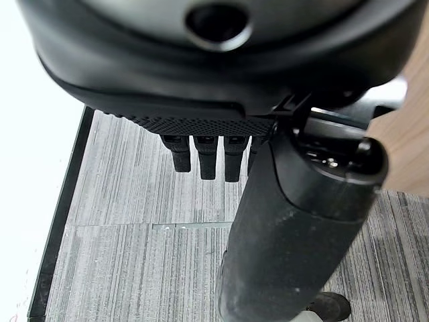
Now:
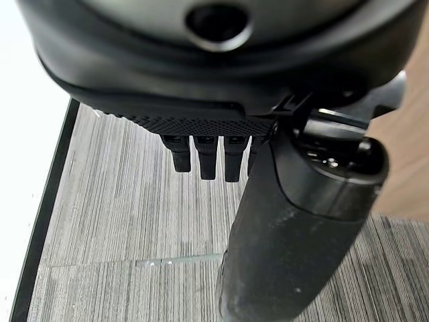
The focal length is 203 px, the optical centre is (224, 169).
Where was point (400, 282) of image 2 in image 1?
[411, 257]
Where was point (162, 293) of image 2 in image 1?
[175, 254]
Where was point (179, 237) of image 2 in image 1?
[193, 205]
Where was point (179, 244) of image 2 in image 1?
[193, 211]
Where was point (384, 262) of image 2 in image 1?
[396, 238]
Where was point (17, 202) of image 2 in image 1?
[47, 166]
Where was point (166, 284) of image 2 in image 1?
[179, 246]
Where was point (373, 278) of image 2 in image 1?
[383, 253]
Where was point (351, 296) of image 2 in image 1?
[358, 268]
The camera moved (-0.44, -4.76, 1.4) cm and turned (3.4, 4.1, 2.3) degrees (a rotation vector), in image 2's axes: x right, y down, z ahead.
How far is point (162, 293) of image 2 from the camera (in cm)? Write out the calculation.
Same point in image 1: (175, 254)
Lens distortion: small
With the camera's turn undone = (175, 254) rotated by (-3.4, -4.1, -2.3) degrees = (162, 273)
Parallax in y = 273 - 293 = -20 px
Pixels from centre = 273 - 169 = 104 px
Depth = (focal length * move down - pixels from centre * move ahead) / parallax = (203 * (-4.76) - 104 * 1.4) / (-20) = (-966.28 - 145.6) / (-20) = -1111.88 / (-20) = 55.6 cm
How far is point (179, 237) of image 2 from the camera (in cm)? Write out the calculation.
Same point in image 1: (193, 205)
Lens distortion: small
With the camera's turn undone = (193, 205) rotated by (-3.4, -4.1, -2.3) degrees = (179, 220)
Parallax in y = 220 - 237 = -17 px
Pixels from centre = 220 - 169 = 51 px
Depth = (focal length * move down - pixels from centre * move ahead) / parallax = (203 * (-4.76) - 51 * 1.4) / (-17) = (-966.28 - 71.4) / (-17) = -1037.68 / (-17) = 61.0 cm
